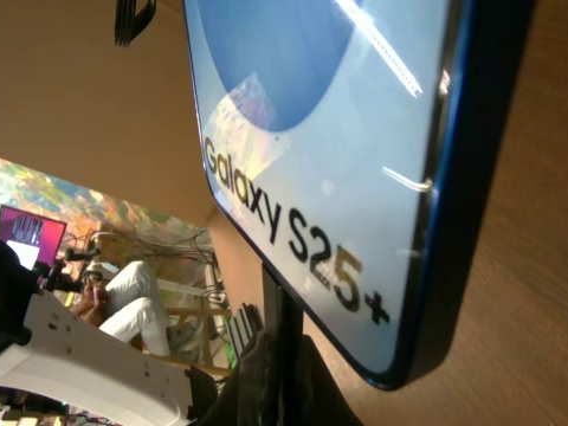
Measured from the camera, the closer of the point at column 175, row 227 and the point at column 30, row 375 is the point at column 30, row 375.
Measured point to point, the point at column 530, row 303 and the point at column 537, row 114 are 6.9 inches apart.
Seen from the camera, of the point at column 537, row 114 and the point at column 51, row 228 the further one is the point at column 51, row 228.
From the viewpoint of this photo, the point at column 92, row 402 is 13.3 inches away.
From the viewpoint of this photo, the point at column 530, row 303 is 12.0 inches away.
From where the picture was taken, the point at column 479, row 329 is about 13.0 inches away.
